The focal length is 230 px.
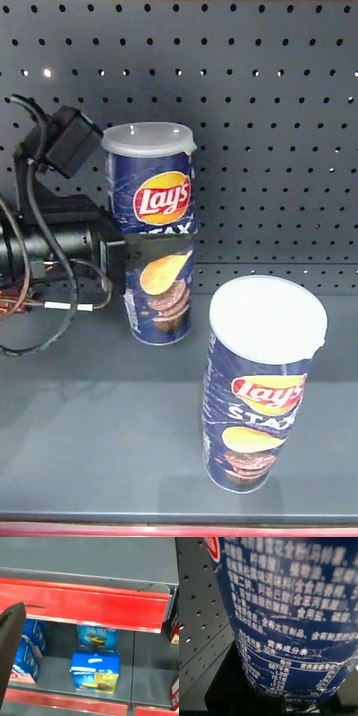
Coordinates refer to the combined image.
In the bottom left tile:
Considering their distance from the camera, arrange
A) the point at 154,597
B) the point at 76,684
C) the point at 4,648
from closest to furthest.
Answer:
1. the point at 4,648
2. the point at 154,597
3. the point at 76,684

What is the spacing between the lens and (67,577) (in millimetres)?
207

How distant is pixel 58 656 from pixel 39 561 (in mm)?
359

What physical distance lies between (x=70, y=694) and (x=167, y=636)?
28.0 cm

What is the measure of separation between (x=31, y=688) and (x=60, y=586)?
1.215 ft

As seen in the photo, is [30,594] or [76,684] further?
[76,684]

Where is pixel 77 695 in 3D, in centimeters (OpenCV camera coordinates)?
(-2.5, 14.9, 50.9)

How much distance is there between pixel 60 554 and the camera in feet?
0.721

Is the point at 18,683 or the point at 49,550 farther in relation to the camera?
the point at 18,683

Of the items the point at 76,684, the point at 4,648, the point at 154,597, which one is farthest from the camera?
the point at 76,684

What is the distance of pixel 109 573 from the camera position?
0.670ft

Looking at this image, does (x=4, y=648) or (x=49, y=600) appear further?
(x=49, y=600)

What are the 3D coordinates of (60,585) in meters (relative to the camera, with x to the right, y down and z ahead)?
(-0.026, -0.037, 0.206)

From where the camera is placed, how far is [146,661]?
557mm

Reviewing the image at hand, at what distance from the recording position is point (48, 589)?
207 millimetres

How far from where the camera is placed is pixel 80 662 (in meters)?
0.445

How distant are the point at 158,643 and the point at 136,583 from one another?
409 millimetres

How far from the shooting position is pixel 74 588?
205mm

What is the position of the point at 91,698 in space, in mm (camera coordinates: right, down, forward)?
(4, 158, 509)

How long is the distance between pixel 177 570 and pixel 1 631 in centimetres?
17.4

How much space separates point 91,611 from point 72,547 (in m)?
0.067

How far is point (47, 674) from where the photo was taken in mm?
530

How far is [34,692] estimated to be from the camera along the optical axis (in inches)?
20.25
